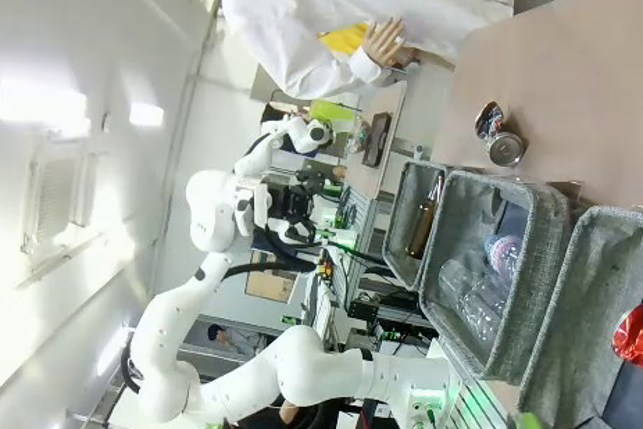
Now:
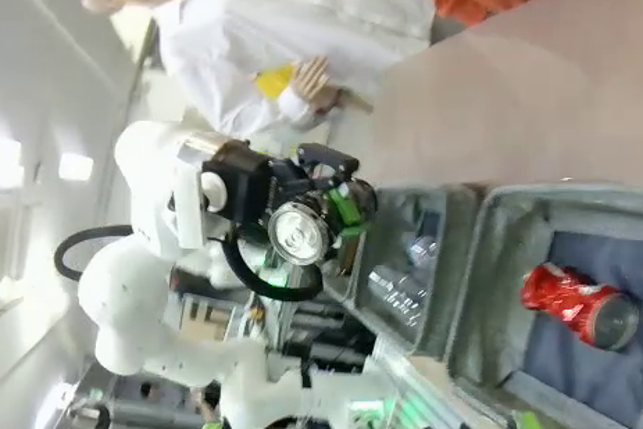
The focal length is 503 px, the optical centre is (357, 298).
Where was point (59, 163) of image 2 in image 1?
[128, 112]
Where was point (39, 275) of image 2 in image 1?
[106, 221]
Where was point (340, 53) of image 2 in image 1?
[417, 14]
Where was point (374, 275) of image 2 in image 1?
[445, 274]
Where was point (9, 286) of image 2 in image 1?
[74, 233]
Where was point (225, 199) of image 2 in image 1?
[271, 205]
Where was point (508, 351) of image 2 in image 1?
[588, 391]
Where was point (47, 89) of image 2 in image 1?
[115, 38]
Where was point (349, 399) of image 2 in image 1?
[411, 383]
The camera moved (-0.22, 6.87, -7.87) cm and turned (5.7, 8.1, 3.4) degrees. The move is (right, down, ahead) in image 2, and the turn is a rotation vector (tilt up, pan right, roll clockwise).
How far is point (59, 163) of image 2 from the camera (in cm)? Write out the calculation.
In image 1: (128, 112)
Lens distortion: too large to triangulate
Depth by eye ~ 366.6 cm
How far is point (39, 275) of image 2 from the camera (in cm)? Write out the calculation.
In image 1: (106, 221)
Lens distortion: too large to triangulate
Depth by eye ~ 357.0 cm
